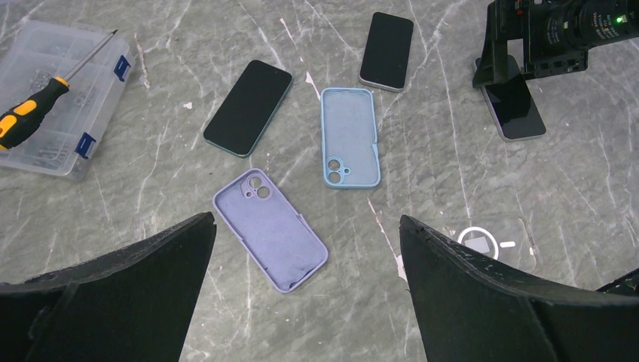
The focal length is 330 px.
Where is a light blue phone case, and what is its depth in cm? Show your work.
Position in the image: (349, 128)
Edge pixels: (322, 138), (376, 137)
Size in pixels = √((376 - 322)² + (138 - 137)²) = 54 px
Physical size ≈ 7.5 cm
Depth = focal length × physical size / size in pixels = 330 × 7.5 / 54 = 45.8 cm
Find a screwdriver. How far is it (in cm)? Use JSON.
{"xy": [20, 121], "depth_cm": 35.8}
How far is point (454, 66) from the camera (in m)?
0.515
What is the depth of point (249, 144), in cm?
43.6
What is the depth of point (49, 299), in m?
0.059
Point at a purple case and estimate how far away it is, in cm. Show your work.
Position in the image: (280, 241)
Edge pixels: (234, 180), (308, 277)
Size in pixels = √((308 - 234)² + (277 - 180)²) = 122 px
Physical size ≈ 15.5 cm
Depth = focal length × physical size / size in pixels = 330 × 15.5 / 122 = 41.9 cm
